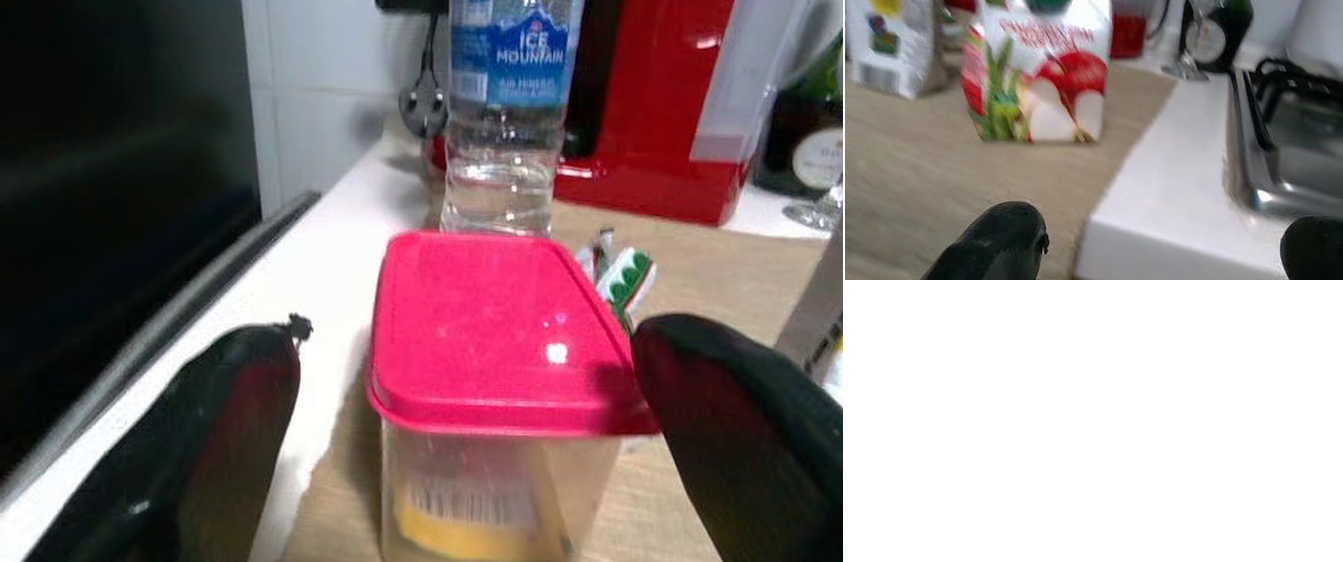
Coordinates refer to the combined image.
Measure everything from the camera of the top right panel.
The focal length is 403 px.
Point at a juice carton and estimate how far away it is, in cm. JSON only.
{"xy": [1044, 70], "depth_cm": 21.2}
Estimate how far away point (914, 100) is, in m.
0.239
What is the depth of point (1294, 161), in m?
0.250
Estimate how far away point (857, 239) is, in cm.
18.6
